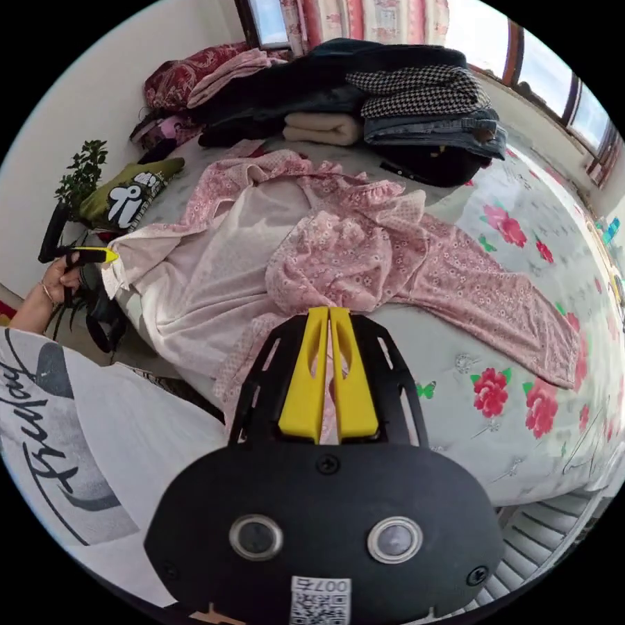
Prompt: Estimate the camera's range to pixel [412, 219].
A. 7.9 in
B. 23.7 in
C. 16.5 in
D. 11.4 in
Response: D

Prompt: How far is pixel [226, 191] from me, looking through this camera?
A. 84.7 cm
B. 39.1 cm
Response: B

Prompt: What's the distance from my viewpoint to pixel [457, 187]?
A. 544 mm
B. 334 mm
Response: B

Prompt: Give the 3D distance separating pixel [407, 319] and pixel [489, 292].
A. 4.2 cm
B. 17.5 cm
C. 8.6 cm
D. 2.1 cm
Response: B

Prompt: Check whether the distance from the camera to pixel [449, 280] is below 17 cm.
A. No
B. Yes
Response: A

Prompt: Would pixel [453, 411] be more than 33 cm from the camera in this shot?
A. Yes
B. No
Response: B

